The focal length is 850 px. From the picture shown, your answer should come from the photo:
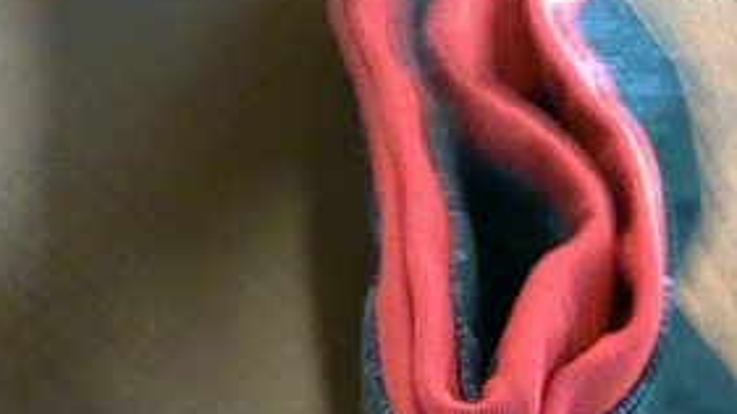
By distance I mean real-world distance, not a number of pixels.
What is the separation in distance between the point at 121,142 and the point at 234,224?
2.9 centimetres

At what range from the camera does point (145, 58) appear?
183 millimetres

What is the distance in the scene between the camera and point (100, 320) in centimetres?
17.6

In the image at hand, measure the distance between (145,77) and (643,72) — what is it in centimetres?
15.5

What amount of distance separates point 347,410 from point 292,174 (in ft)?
0.185

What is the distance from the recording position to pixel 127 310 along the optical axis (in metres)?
0.178

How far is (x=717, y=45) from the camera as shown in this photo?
28.4cm

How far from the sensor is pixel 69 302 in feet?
0.569

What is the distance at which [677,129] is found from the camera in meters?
0.270

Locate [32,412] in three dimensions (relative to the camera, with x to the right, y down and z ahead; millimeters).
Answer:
(-61, 38, 169)

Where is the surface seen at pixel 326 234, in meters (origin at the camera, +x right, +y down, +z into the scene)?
(-0.009, 0.006, 0.202)

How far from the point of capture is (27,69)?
0.566 ft

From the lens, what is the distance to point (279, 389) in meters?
0.194

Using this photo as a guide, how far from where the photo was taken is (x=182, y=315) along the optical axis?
0.603 ft

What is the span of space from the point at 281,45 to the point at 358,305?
0.063 meters

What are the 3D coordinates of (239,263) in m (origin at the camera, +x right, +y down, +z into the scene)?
(-0.027, 0.012, 0.191)
